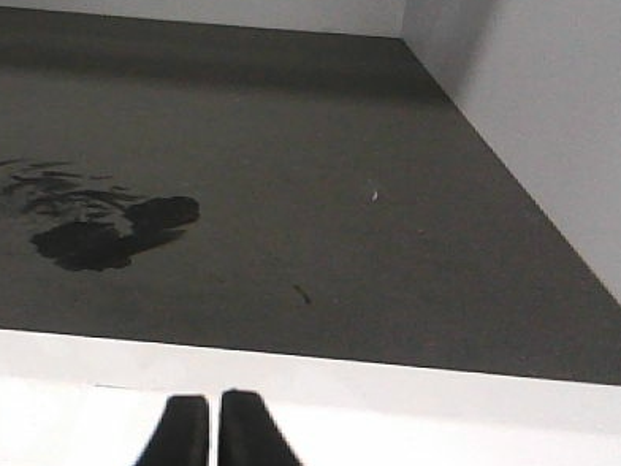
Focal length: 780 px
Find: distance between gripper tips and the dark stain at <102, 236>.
Roughly 282mm
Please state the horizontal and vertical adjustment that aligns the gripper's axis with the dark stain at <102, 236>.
53mm to the left, then 62mm down
